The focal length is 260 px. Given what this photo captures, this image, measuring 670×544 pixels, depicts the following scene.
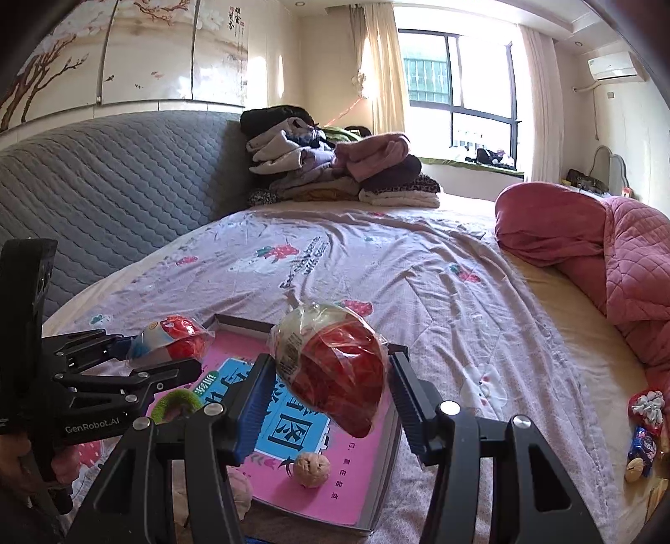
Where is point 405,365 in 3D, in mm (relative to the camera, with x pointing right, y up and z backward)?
(31, -31, -103)

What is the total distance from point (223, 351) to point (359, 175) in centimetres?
98.8

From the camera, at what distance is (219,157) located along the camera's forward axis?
1.07 metres

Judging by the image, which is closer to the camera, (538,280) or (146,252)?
(538,280)

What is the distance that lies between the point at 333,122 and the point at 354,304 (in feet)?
8.24

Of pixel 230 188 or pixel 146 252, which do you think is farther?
pixel 230 188

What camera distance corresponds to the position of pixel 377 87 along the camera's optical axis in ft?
6.17

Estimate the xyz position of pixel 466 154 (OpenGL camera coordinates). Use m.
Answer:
(1.546, 1.599, -2.365)

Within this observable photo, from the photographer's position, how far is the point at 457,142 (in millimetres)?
2598

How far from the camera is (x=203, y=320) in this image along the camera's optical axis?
1.343 feet

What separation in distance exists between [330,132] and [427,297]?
5.306 feet

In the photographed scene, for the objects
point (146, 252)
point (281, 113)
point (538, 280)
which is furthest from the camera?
point (281, 113)

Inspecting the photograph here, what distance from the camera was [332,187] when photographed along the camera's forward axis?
3.941 ft

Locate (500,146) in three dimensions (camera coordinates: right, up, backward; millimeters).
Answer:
(2186, 1907, -2415)

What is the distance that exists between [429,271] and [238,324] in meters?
0.40

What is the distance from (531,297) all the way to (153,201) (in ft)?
3.90

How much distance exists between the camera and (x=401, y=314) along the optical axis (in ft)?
1.36

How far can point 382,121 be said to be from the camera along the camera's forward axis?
6.769ft

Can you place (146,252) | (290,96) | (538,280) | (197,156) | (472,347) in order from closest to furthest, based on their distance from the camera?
(472,347) < (538,280) < (146,252) < (197,156) < (290,96)

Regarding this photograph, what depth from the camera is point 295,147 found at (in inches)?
46.07

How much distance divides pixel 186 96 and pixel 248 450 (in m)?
1.63

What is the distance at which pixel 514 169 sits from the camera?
2111 mm

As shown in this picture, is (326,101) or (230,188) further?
(326,101)
